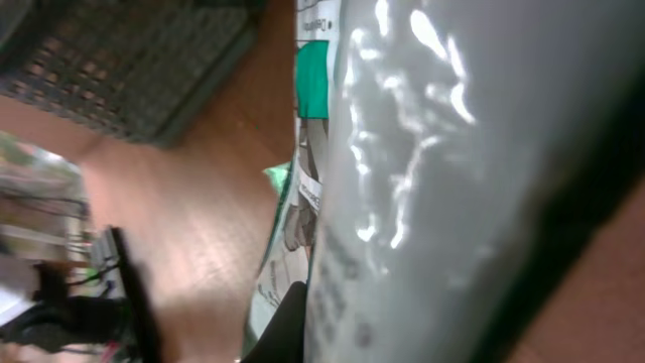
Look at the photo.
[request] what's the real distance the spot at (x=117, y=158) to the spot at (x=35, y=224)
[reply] 215.2 cm
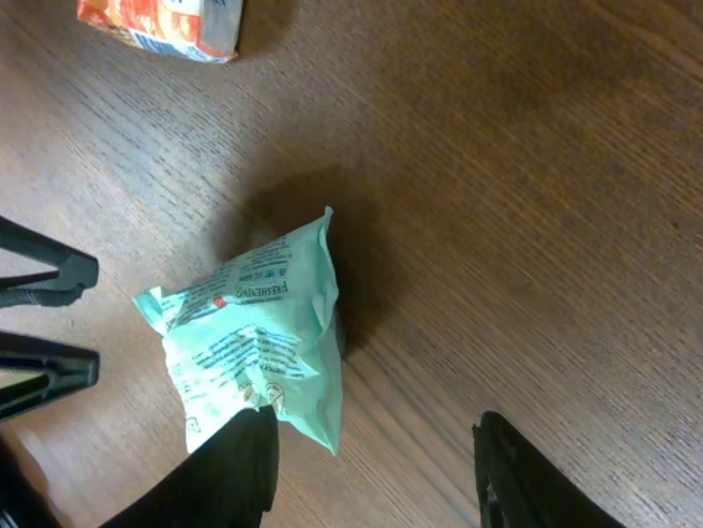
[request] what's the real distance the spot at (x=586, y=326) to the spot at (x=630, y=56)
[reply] 8.1 cm
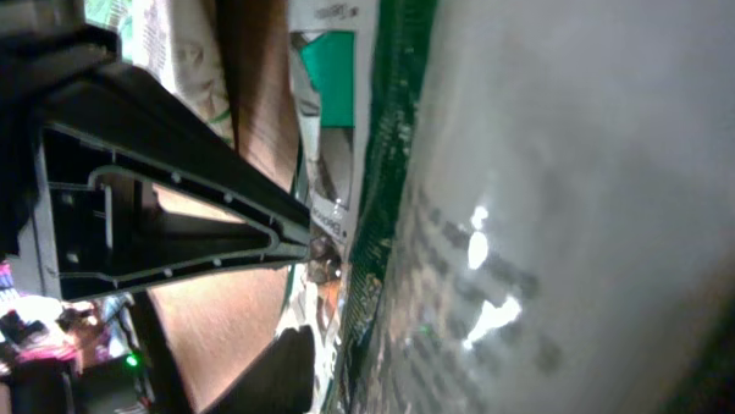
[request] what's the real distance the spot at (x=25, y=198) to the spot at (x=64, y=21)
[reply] 6.1 cm
